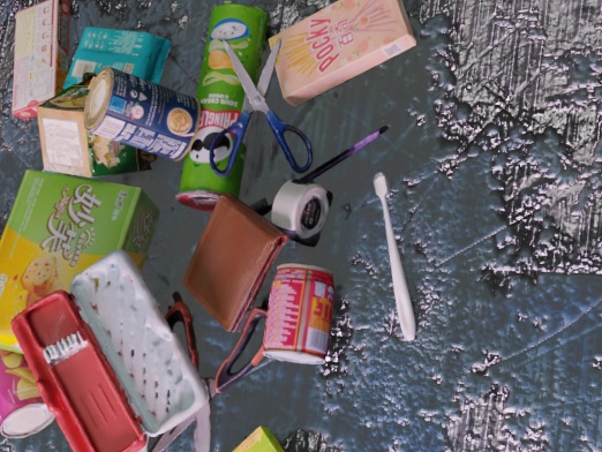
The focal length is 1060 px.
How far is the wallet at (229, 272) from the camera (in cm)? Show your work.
Opposite edges: (256, 212), (204, 309)
Physical size across the line of sight ≈ 11.7 cm
Apparent size = √((256 - 204)² + (309 - 212)²) = 110 px
Depth = focal length · physical size / apparent size = 1060 · 11.7 / 110 = 112.7 cm
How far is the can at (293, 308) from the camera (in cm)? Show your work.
Opposite edges: (306, 265), (293, 363)
Physical size across the line of sight ≈ 10.1 cm
Apparent size = √((306 - 293)² + (363 - 265)²) = 99 px
Depth = focal length · physical size / apparent size = 1060 · 10.1 / 99 = 108.1 cm
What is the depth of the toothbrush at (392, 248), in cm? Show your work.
Opposite edges: (376, 174), (410, 340)
Physical size across the line of sight ≈ 17.2 cm
Apparent size = √((410 - 376)² + (340 - 174)²) = 169 px
Depth = focal length · physical size / apparent size = 1060 · 17.2 / 169 = 107.9 cm
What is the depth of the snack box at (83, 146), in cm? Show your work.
Opposite edges: (41, 156), (154, 156)
Physical size across the line of sight ≈ 13.3 cm
Apparent size = 154 - 41 = 113 px
Depth = focal length · physical size / apparent size = 1060 · 13.3 / 113 = 124.8 cm
